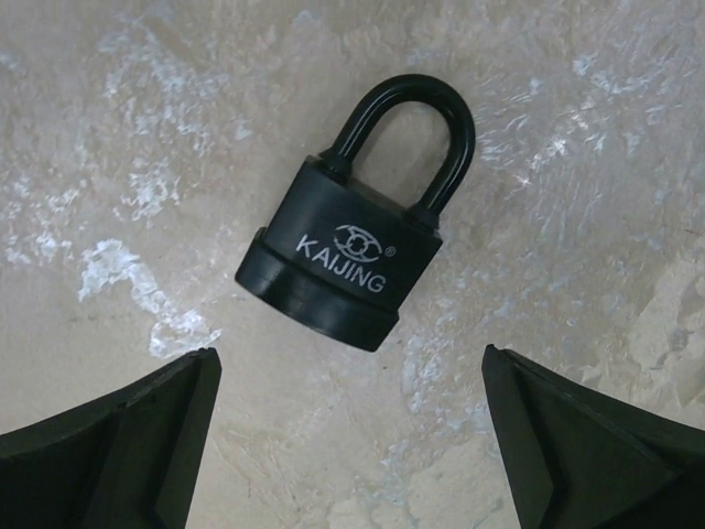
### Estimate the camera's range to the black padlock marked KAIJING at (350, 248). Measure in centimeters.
15.2 cm

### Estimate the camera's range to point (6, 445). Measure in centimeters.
7.5 cm

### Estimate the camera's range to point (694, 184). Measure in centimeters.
16.8 cm

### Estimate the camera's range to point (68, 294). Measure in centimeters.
19.2 cm

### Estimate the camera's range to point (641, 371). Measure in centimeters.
20.1 cm

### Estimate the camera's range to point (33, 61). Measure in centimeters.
15.7 cm

